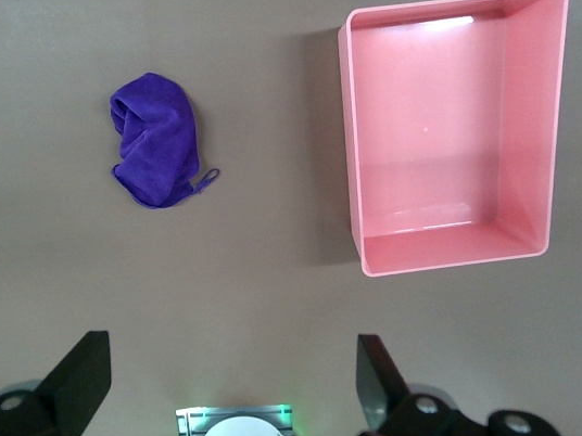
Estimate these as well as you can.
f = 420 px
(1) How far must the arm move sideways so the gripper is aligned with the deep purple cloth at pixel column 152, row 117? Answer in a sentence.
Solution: I need to move sideways to line up with the deep purple cloth at pixel column 152, row 117, and the move is 12.6 cm to the left.
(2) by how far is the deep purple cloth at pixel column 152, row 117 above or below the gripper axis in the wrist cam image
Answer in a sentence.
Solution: To bring the jaws onto the deep purple cloth at pixel column 152, row 117 vertically in the wrist view, the gripper should travel 10.7 cm up.
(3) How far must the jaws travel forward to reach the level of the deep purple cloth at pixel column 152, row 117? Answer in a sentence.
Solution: To be level with the deep purple cloth at pixel column 152, row 117, the gripper must still advance 37.2 cm.
